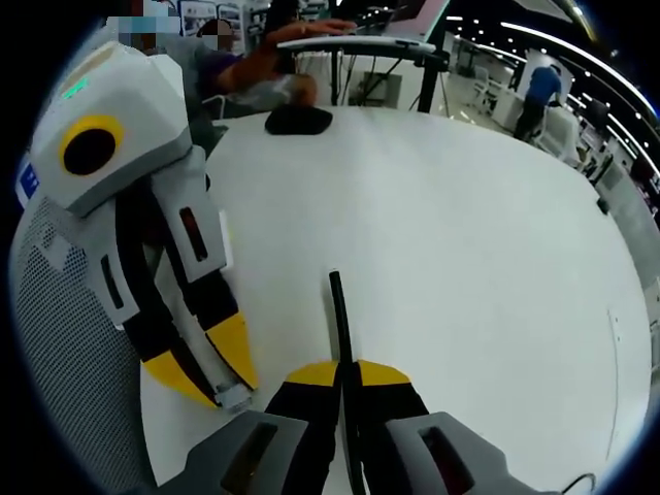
Operator: What depth would a depth sensor at the camera report for the spot at pixel (164, 176), in inches? Return JSON.
Robot: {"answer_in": 2.9}
Operator: Distance of the spot at pixel (246, 356) relative to the spot at pixel (240, 288), in inches? Return JSON.
Robot: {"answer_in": 2.4}
Operator: Is the distance from the camera to the spot at pixel (236, 395) greater than the distance to the spot at pixel (474, 380)? Return JSON.
Robot: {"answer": false}
